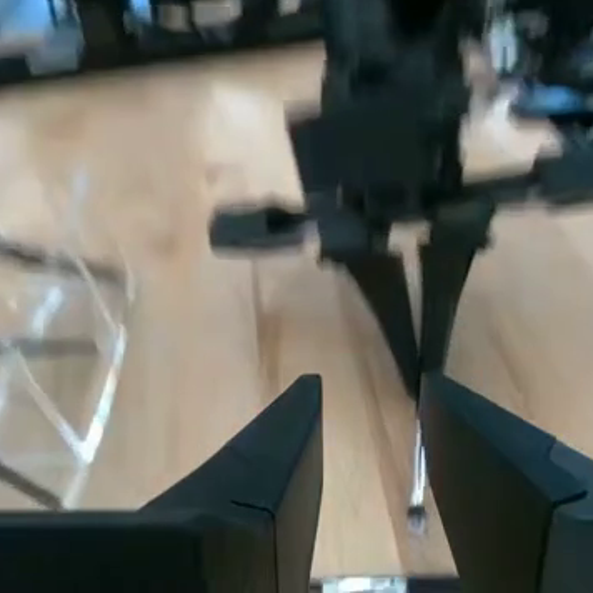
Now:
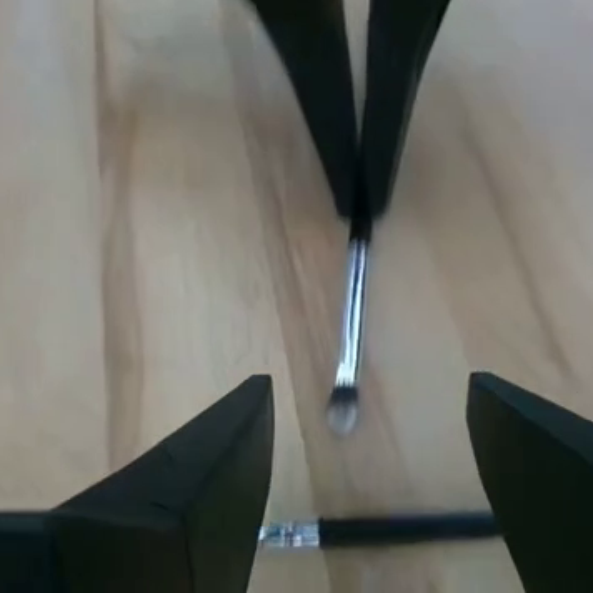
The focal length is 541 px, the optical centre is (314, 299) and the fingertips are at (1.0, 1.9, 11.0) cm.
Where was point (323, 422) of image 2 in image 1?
[406, 527]
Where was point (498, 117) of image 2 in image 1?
[515, 328]
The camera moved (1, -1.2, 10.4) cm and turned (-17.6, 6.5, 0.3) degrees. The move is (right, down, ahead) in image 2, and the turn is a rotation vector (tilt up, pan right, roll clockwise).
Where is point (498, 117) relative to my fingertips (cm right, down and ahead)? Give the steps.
Match in image 1: (515, 328)
Lens distortion: small
With the camera's turn undone = (515, 328) rotated by (17.6, -6.5, -0.3) degrees = (452, 160)
Disparity in x = 452 - 498 = -46 px
Pixels from centre = 452 - 314 = 138 px
Depth = (focal length × move right - pixels from centre × move ahead) / disparity = (541 × 1 - 138 × 10.4) / (-46) = (541 - 1435.2) / (-46) = -894.2 / (-46) = 19.4 cm
Right of the camera = (x - centre x) × depth / focal length = (498 - 314) × 19.4 / 541 = 6.6 cm
Down from the camera = (y - centre y) × depth / focal length = (117 - 299) × 19.4 / 541 = -6.5 cm
Offset = (right, down, depth) - fingertips = (6.6, -6.5, 19.4) - (1.0, 1.9, 11.0) = (5.6, -8.4, 8.4) cm
If I closed now, would that point be between the fingertips? no
